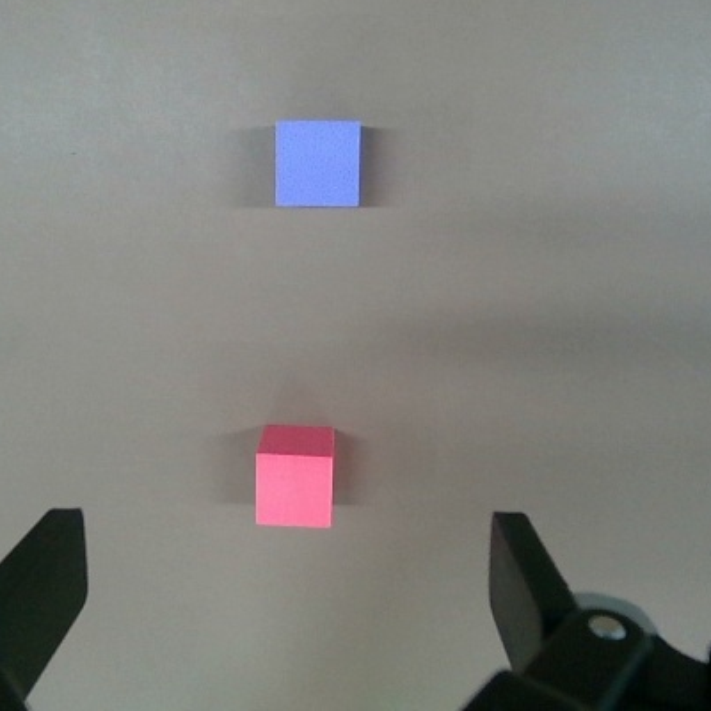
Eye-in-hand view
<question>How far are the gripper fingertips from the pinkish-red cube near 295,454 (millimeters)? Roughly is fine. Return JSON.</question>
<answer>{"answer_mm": 390}</answer>
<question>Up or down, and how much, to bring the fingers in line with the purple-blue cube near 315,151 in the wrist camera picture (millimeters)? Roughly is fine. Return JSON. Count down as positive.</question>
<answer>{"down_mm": -133}</answer>
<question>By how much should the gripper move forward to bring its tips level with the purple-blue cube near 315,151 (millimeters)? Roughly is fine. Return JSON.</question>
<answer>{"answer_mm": 343}</answer>
